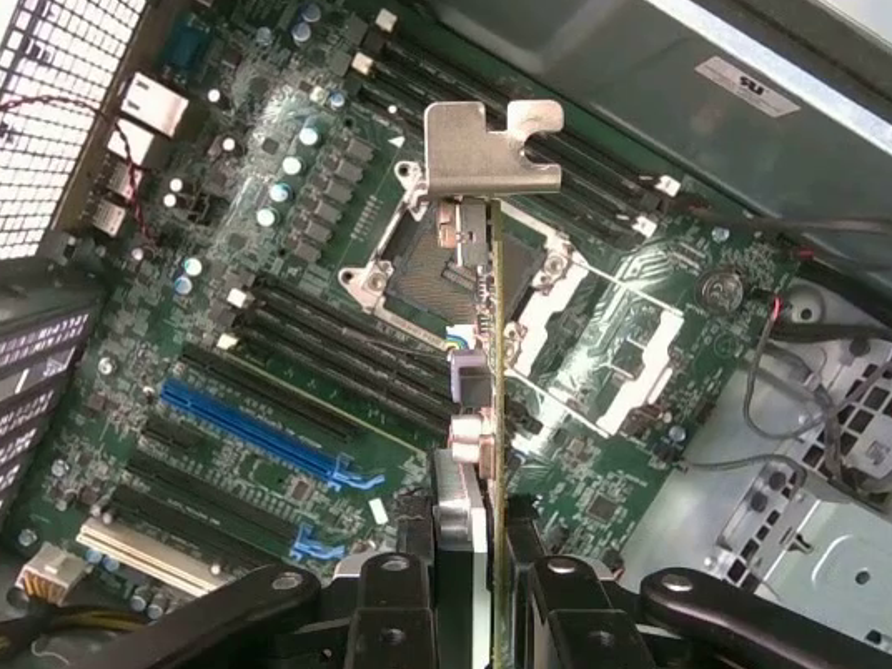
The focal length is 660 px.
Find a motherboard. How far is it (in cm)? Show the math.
Position in the image: (255, 413)
Opposite edges: (92, 195), (640, 515)
Size in the image = √((640 - 92)² + (515 - 195)²) = 635 px
True size ≈ 30.4 cm
Distance from the camera = focal length · true size / size in the image = 660 · 30.4 / 635 = 31.6 cm
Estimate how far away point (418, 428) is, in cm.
32.0
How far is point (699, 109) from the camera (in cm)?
23.4
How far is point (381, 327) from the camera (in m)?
0.31
